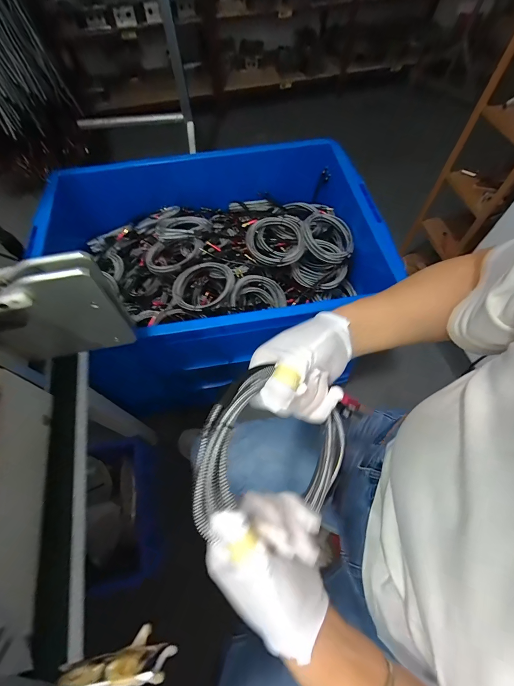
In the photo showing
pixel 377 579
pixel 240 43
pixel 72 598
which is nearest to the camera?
pixel 72 598

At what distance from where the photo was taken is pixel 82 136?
4.768ft

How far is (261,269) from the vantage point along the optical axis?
78.3 centimetres

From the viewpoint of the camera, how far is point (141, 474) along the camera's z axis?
860 millimetres

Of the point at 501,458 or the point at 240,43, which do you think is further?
the point at 240,43

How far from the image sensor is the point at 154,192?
38.40 inches

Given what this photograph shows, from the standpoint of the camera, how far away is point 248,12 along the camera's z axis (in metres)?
1.611

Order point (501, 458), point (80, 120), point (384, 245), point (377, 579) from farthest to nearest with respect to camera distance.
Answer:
point (80, 120), point (384, 245), point (377, 579), point (501, 458)

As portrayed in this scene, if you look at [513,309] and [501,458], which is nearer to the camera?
[501,458]

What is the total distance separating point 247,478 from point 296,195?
0.882m

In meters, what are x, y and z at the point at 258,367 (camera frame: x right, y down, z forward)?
(0.002, 0.022, 0.267)

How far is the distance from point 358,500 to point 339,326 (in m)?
0.226

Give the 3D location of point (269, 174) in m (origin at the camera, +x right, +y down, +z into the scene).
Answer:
(0.038, -0.526, 0.962)

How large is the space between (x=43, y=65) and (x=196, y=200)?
92.3 cm

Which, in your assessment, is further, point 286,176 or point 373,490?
point 286,176

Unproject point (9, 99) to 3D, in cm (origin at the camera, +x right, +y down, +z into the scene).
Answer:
(-99.3, -97.8, 123.9)

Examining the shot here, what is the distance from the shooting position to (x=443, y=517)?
0.196 meters

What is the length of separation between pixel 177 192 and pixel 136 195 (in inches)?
5.00

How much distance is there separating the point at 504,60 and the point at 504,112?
14.8 centimetres

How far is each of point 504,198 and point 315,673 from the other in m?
1.160

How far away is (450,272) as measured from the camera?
32.7 cm

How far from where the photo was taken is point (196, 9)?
1637 millimetres

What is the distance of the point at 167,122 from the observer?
142.5 centimetres
